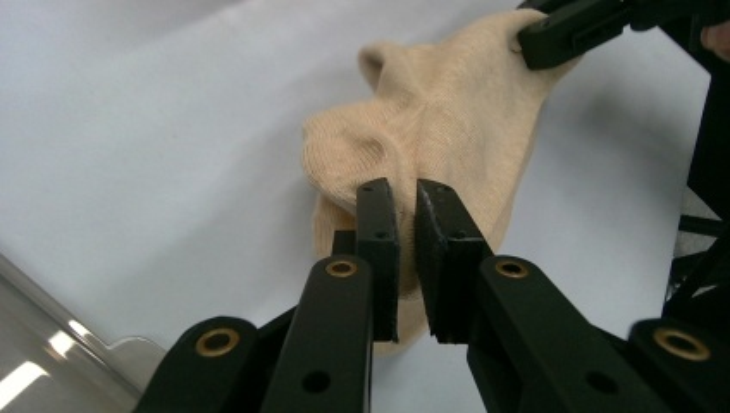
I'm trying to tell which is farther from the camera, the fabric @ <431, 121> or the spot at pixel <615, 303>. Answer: the spot at pixel <615, 303>
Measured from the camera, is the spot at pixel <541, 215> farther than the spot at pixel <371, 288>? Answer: yep
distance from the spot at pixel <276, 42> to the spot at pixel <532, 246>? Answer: around 0.154 meters
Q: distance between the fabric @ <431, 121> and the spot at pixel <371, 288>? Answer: around 0.068 meters
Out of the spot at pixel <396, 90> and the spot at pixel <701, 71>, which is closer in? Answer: the spot at pixel <396, 90>
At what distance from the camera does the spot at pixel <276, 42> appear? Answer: around 0.172 meters
